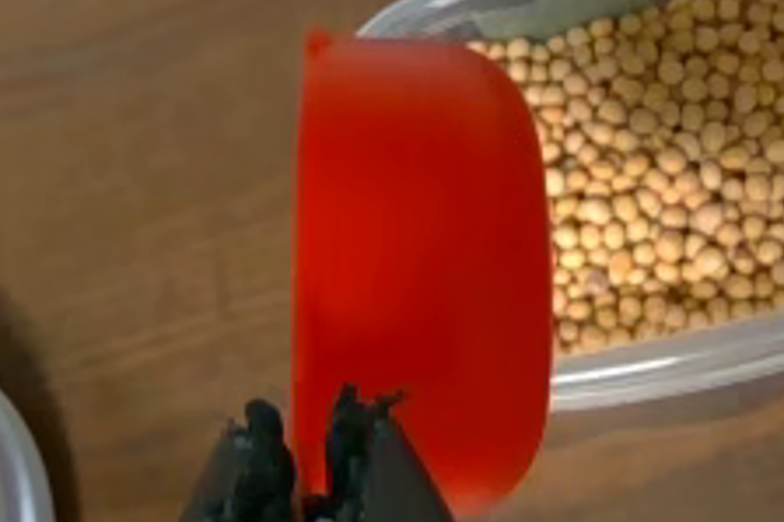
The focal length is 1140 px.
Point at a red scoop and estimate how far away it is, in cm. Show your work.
Position in the image: (425, 310)
Endpoints: (299, 268), (547, 276)
Size in the image = sqrt((547 - 299)**2 + (276 - 268)**2) = 248 px
Real size ~ 2.5 cm
Distance from the camera = focal length * real size / size in the image = 1140 * 2.5 / 248 = 11.5 cm
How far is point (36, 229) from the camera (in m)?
0.434
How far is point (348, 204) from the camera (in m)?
0.110
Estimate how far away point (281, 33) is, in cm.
42.2
